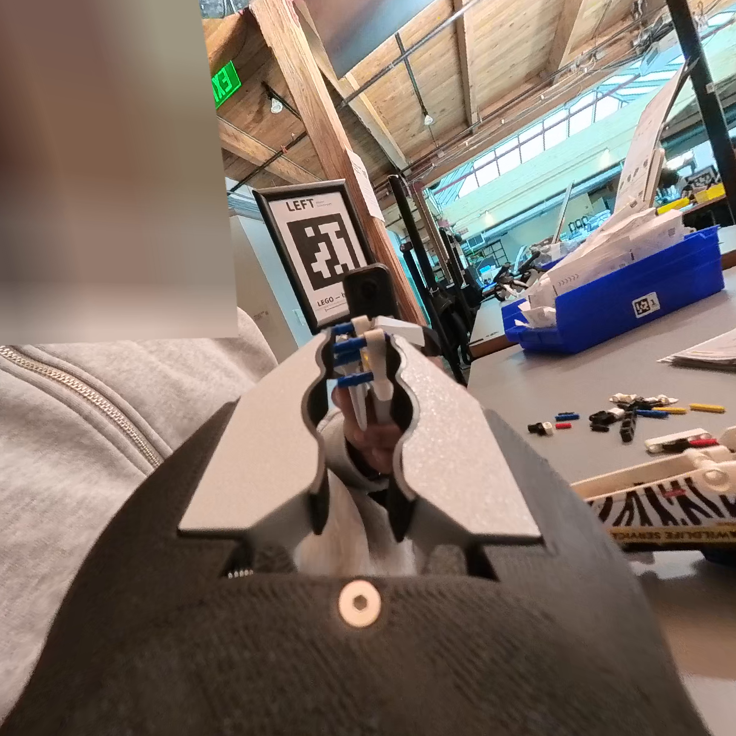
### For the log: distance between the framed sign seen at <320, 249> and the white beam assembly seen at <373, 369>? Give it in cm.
67.0 centimetres.

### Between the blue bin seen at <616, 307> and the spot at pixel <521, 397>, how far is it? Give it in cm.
24.1 centimetres.

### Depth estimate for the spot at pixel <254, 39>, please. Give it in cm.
277.0 centimetres.

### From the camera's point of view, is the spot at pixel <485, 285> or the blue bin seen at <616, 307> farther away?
The spot at pixel <485, 285>.

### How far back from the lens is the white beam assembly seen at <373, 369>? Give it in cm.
15.4 centimetres.

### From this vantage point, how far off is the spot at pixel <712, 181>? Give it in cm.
367.1 centimetres.

